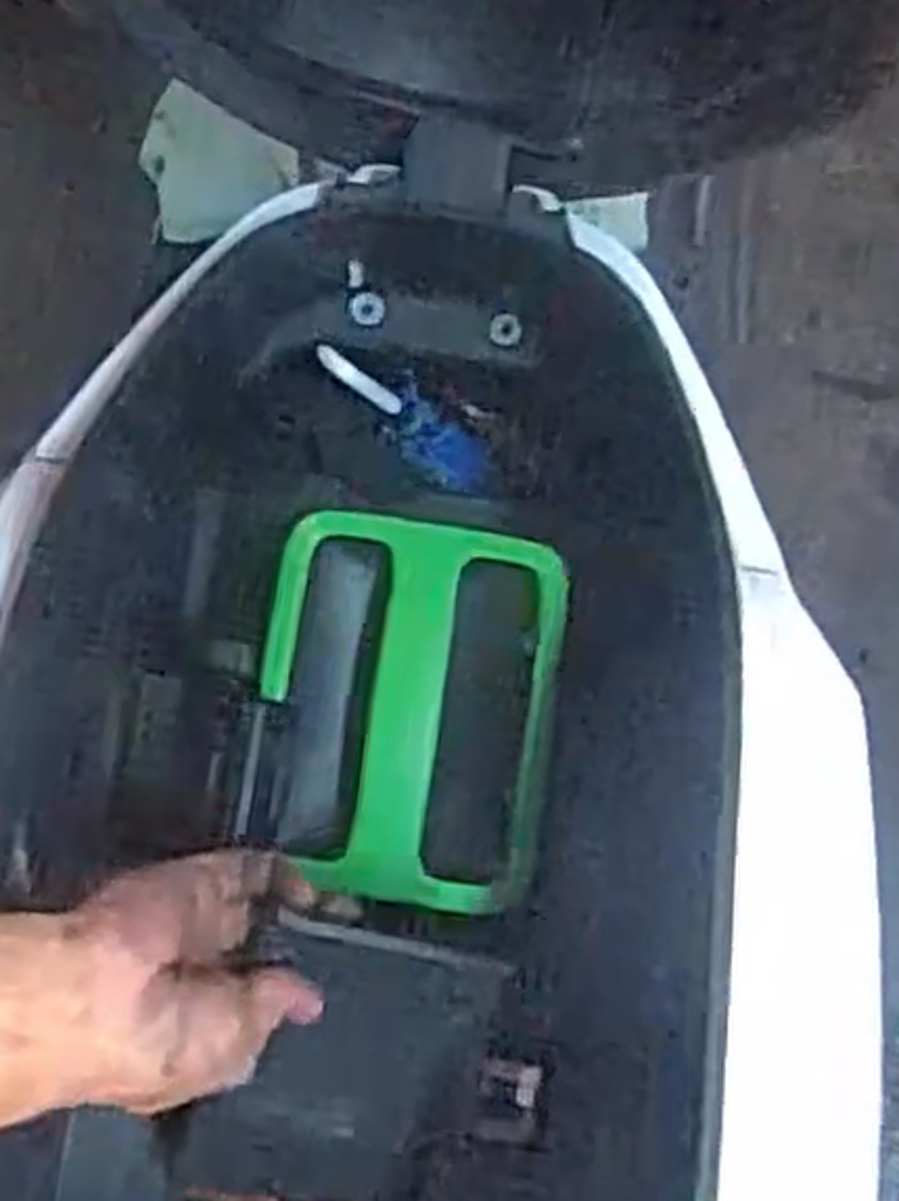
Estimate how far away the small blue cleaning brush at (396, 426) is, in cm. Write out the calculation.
Edges: (324, 343), (479, 493)
Physical size across the view ≈ 12.4 cm
Size in the image = √((479 − 324)² + (493 − 343)²) = 216 px
Focal length ≈ 1370 px
Depth = focal length × physical size / size in the image = 1370 × 12.4 / 216 = 78.6 cm
